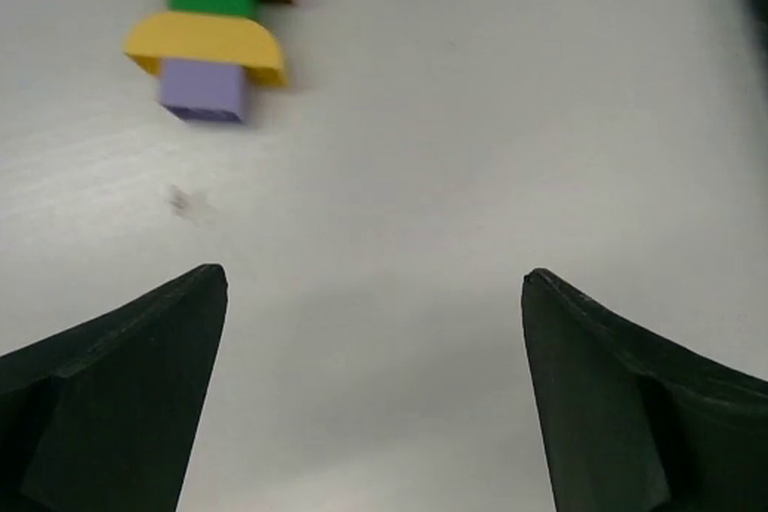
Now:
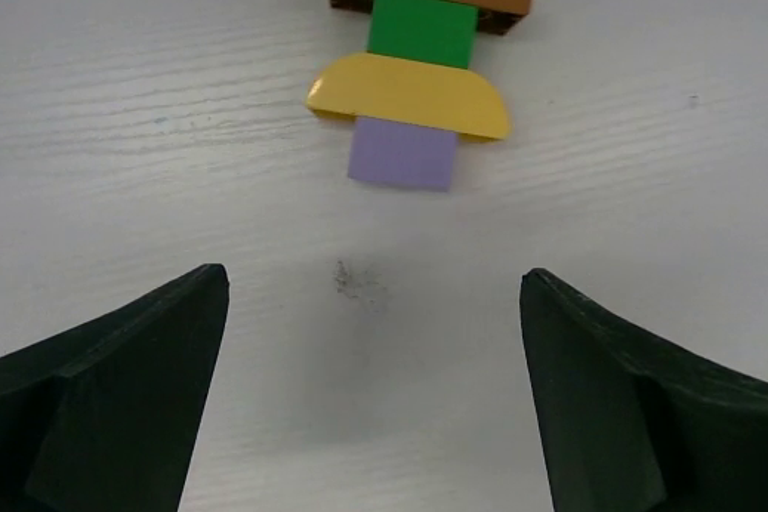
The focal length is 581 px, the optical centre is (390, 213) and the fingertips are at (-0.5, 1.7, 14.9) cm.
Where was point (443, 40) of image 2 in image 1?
out of view
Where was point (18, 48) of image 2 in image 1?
out of view
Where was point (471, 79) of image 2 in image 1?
[249, 25]
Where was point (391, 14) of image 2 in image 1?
out of view
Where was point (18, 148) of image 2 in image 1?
out of view
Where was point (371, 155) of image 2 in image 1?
[176, 86]
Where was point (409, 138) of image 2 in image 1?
[204, 72]
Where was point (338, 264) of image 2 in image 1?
[171, 190]
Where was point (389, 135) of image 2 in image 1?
[189, 70]
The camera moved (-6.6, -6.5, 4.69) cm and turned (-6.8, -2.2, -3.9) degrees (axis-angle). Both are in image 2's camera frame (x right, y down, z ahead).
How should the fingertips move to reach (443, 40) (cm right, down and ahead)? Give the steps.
In image 1: out of view, so can't triangulate
Depth by eye ≈ 17.5 cm
Right of the camera = (x - centre x) * depth / focal length = (443 - 390) * 17.5 / 581 = 1.6 cm
Down from the camera = (y - centre y) * depth / focal length = (40 - 213) * 17.5 / 581 = -5.2 cm
Offset = (right, down, depth) - fingertips = (1.6, -5.2, 17.5) - (-0.5, 1.7, 14.9) = (2.1, -6.9, 2.6) cm
Between the fingers? no
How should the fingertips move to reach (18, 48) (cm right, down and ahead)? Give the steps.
In image 1: out of view, so can't triangulate
Depth by eye ≈ 19.9 cm
Right of the camera ≈ -13.0 cm
Down from the camera ≈ -5.8 cm
Offset = (right, down, depth) - fingertips = (-13.0, -5.8, 19.9) - (-0.5, 1.7, 14.9) = (-12.5, -7.5, 5.0) cm
Between the fingers? no
